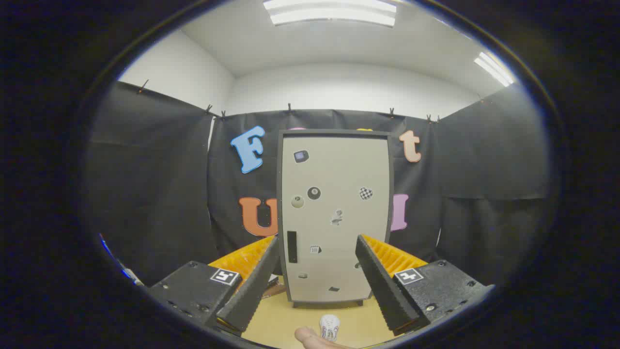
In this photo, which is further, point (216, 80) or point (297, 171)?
point (216, 80)

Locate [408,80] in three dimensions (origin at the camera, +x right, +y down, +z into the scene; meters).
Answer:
(1.044, -1.225, 1.146)

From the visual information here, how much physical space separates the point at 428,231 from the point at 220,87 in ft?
8.77

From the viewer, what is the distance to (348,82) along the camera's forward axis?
124.7cm

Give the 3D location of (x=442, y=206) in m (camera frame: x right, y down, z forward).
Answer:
(1.001, 0.267, 0.880)

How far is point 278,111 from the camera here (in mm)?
1024

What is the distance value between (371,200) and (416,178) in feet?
2.46

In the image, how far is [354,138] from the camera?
48.3 centimetres

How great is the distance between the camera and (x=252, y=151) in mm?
990

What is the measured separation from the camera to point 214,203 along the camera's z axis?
912mm

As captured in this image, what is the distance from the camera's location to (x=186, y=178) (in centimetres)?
73.0

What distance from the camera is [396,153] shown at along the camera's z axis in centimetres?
99.6

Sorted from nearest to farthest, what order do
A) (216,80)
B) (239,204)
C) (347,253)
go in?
1. (347,253)
2. (239,204)
3. (216,80)

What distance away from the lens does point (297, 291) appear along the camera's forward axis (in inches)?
18.44

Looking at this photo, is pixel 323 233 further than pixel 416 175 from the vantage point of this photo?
No

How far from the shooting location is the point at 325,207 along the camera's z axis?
473 mm

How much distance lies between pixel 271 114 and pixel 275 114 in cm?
3.6

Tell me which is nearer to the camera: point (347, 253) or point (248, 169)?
point (347, 253)

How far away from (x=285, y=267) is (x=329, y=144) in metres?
0.52

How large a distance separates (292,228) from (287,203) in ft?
0.31

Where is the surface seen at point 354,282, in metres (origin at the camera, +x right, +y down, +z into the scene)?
(0.161, 0.487, 0.467)

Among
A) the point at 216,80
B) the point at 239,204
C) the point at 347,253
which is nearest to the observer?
the point at 347,253

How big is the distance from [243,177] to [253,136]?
334 mm
